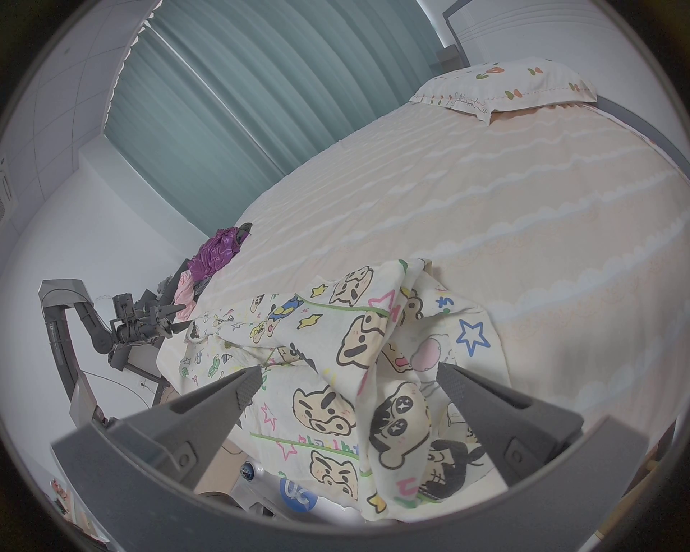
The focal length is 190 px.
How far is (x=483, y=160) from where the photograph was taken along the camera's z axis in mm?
207

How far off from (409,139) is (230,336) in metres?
0.581

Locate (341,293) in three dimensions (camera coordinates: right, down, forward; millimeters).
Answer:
(-2, 15, 154)

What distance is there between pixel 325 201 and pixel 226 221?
2.194 metres

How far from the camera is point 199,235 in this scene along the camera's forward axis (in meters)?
2.255

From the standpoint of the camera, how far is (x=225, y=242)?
699 millimetres

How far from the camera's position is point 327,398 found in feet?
0.351

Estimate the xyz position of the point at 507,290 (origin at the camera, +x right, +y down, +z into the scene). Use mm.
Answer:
(126, 11, 115)

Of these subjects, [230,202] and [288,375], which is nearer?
[288,375]

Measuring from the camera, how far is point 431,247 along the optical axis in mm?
182

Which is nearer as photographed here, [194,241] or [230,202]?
[230,202]

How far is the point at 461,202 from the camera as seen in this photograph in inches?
7.46

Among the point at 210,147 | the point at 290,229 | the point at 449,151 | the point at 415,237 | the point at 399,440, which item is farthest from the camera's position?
the point at 210,147

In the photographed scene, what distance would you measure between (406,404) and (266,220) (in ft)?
2.469

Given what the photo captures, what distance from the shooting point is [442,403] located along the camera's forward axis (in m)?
0.100

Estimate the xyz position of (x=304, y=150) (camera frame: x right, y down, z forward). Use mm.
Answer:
(-337, -1065, 1374)

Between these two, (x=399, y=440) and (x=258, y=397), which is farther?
(x=258, y=397)

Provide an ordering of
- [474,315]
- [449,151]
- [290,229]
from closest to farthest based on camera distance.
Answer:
[474,315]
[449,151]
[290,229]

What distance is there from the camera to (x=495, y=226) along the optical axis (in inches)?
5.83

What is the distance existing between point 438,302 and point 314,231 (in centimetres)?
28.3

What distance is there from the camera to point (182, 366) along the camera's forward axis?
356 millimetres

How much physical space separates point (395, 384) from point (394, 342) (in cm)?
3.9

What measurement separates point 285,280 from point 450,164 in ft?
1.094
